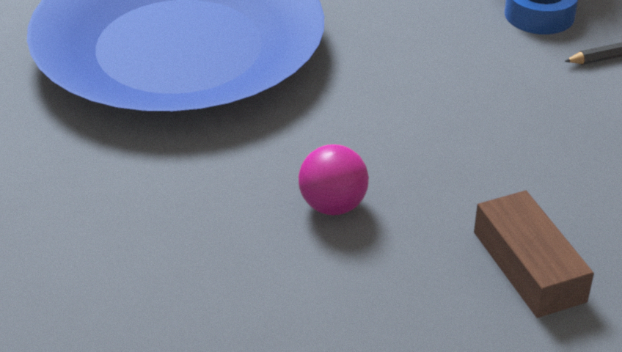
distance from camera to the block at (532,254)? Answer in a sentence.
The block at (532,254) sits about 603 millimetres away.
Depth of the plate at (172,48) from the viewer? Answer in a sentence.
The depth is 780 millimetres.
how far away is the ball at (333,180) from the camera in this shot
Answer in a sentence.
The camera is 633 millimetres from the ball at (333,180).
Find the distance between the ball at (333,180) and the plate at (172,48). Tell me briefly.
Roughly 201 millimetres in a straight line.
Camera-to-spot at (153,37) range? Answer in a sentence.
Its depth is about 791 millimetres.
Along the viewing direction, how far away is the spot at (543,302)? Answer in a sentence.
That's 592 millimetres.
Which has more distance from the camera: the spot at (133,94) or the spot at (144,276)? Answer in a sentence.
The spot at (133,94) is further.
